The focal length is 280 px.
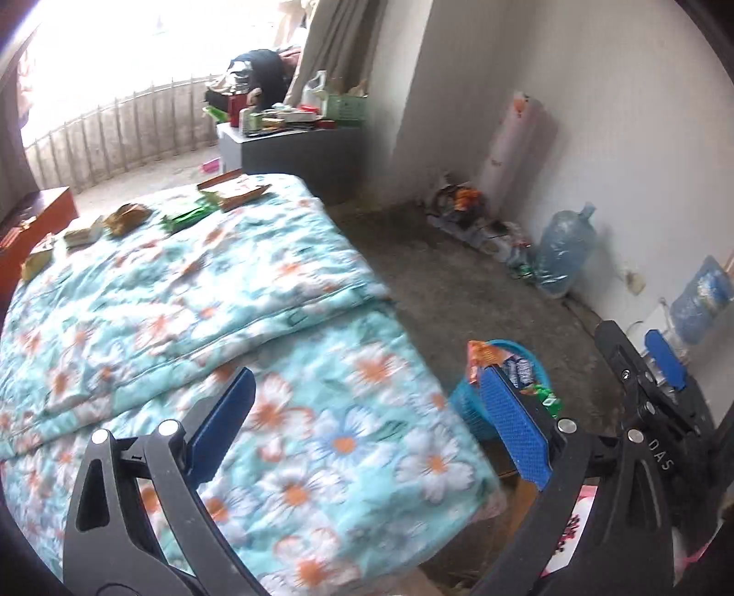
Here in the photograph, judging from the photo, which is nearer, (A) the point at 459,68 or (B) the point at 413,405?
(B) the point at 413,405

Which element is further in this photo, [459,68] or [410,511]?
[459,68]

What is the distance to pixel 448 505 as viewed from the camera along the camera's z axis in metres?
0.181

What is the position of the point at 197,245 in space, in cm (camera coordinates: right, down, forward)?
(-22.1, -5.9, 31.2)

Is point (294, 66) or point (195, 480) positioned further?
point (294, 66)

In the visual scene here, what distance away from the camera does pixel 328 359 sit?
0.851 feet

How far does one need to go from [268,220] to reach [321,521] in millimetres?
359

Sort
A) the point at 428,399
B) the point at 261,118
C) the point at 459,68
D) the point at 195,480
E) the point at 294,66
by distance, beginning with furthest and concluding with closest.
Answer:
1. the point at 294,66
2. the point at 459,68
3. the point at 261,118
4. the point at 428,399
5. the point at 195,480

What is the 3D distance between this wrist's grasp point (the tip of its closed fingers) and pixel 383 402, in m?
0.127

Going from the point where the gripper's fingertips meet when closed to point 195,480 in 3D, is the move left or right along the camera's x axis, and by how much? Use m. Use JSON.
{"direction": "left", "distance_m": 0.048}

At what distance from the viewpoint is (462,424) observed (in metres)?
0.246

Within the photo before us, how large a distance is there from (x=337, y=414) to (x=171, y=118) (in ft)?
7.876

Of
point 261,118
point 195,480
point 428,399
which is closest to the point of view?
point 195,480

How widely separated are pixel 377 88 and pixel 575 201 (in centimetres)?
115.6

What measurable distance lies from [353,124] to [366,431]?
129.5 centimetres

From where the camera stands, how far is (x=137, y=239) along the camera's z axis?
0.302 metres

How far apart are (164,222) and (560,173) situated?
161.9 centimetres

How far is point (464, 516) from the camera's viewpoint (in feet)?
0.584

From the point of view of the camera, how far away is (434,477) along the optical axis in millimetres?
195

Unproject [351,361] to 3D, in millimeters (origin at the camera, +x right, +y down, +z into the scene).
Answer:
(-17, 67, 262)

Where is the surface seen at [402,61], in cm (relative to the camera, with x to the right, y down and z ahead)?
(14.8, -102.3, 93.7)

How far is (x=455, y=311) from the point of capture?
1.028m

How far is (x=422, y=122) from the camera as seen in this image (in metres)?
1.172

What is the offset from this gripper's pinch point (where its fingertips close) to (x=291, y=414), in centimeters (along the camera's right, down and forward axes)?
(-6.6, 7.0, 8.8)

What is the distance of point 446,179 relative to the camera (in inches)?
58.03

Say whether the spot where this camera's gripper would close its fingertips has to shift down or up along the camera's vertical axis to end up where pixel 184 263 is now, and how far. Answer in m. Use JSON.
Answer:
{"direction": "up", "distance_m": 0.068}

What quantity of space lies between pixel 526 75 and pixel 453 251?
3.654ft
